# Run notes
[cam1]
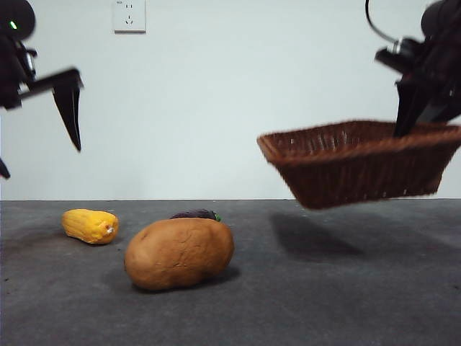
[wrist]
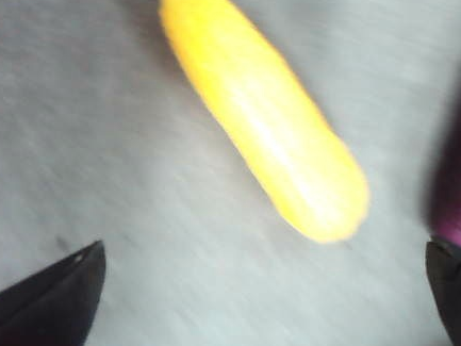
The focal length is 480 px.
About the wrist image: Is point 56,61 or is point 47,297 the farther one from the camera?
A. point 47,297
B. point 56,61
B. point 56,61
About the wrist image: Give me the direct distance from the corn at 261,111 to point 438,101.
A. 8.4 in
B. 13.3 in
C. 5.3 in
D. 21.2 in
C. 5.3 in
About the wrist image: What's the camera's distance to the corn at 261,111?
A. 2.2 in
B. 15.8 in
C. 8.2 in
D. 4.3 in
C. 8.2 in
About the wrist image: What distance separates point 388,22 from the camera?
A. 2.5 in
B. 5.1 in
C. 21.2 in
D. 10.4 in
D. 10.4 in
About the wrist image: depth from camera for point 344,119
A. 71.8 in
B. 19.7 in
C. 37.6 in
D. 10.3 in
D. 10.3 in
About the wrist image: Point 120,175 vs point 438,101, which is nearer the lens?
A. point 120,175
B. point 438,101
A. point 120,175
